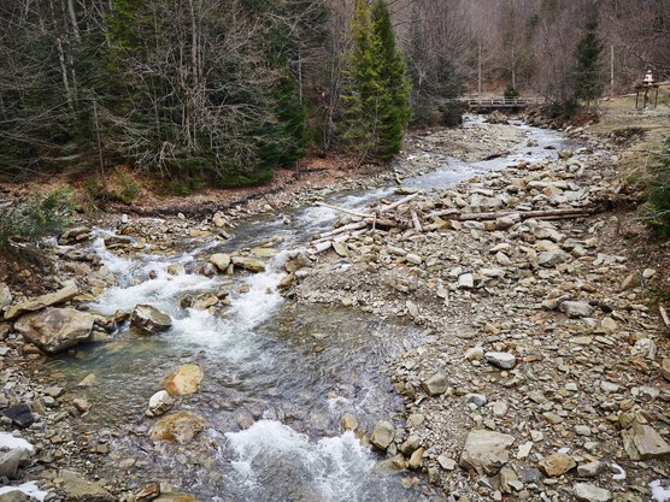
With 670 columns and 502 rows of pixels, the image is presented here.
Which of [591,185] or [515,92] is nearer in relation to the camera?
[591,185]

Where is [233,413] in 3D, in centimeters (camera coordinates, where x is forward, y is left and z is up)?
(646, 157, -250)

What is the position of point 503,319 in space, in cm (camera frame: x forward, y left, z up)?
(807, -320, -131)

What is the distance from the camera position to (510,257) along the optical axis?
10596 millimetres

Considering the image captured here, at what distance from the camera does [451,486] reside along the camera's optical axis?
5080 mm

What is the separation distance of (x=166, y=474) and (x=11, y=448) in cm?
190

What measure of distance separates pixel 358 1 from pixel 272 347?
20498 mm

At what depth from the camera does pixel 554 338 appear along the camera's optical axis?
282 inches

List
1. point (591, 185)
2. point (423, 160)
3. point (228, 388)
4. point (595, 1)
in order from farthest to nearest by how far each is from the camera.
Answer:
point (595, 1)
point (423, 160)
point (591, 185)
point (228, 388)

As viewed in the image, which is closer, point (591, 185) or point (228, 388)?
point (228, 388)

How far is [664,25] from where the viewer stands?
7578 mm

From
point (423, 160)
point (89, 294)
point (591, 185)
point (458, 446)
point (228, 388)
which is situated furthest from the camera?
point (423, 160)

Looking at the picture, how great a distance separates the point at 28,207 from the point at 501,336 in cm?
1204

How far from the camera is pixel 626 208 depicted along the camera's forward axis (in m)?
11.6

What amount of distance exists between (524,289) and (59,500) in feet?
27.9

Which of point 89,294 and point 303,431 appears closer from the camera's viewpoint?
point 303,431

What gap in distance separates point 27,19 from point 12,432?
748 inches

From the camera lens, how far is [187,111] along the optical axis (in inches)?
639

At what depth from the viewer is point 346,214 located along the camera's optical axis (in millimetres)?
15140

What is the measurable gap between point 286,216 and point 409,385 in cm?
1068

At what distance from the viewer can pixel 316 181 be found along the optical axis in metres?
20.8

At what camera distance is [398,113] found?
2277cm

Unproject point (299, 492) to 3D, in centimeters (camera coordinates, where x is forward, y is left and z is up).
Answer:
(530, 45, -305)
